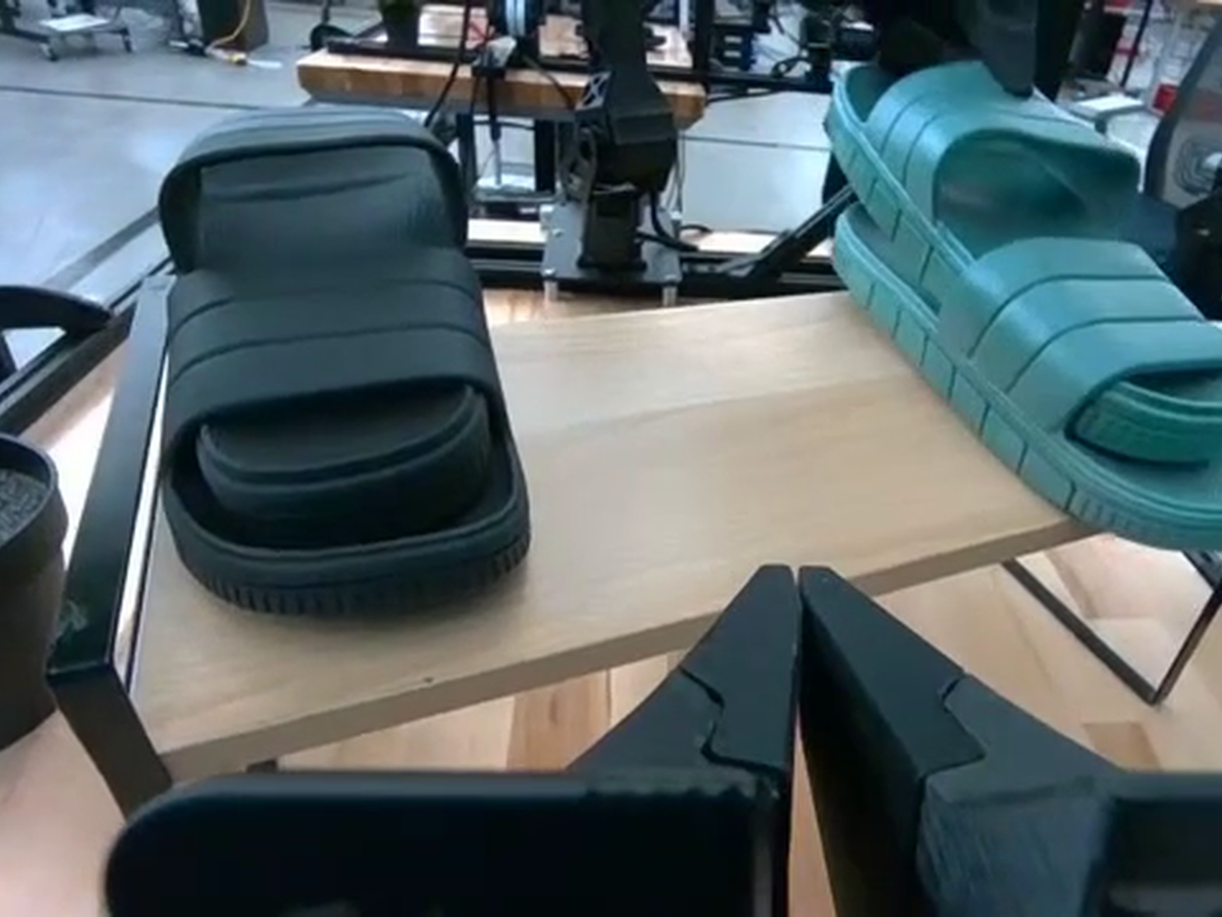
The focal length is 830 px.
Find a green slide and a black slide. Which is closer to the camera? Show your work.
Green slide: at (1042, 322), depth ≈ 29.4 cm
Black slide: at (347, 508), depth ≈ 20.1 cm
Comparison: 20.1 < 29.4
Answer: black slide
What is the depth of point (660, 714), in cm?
6.6
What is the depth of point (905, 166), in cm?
34.5
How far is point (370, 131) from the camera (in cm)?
27.8
